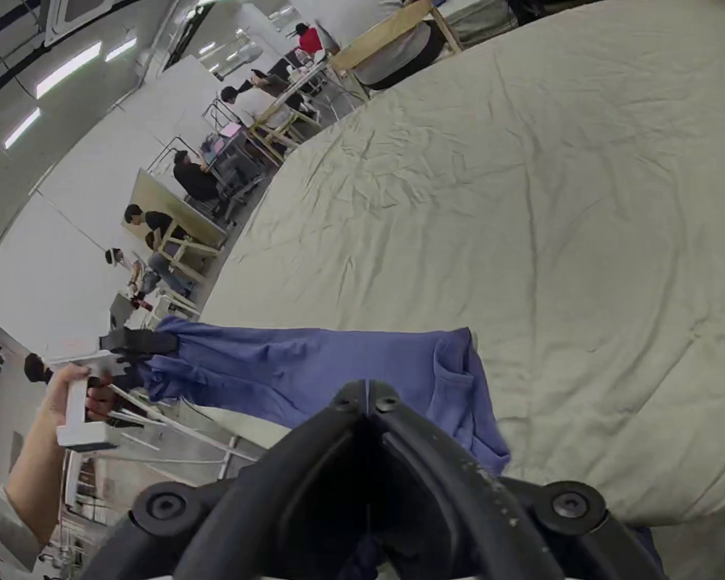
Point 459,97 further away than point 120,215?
no
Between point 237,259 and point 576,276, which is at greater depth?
point 237,259
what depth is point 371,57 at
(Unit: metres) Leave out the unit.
0.930
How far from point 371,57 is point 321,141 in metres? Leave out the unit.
0.420
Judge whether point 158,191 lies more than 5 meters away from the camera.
no
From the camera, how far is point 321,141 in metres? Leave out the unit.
1.063
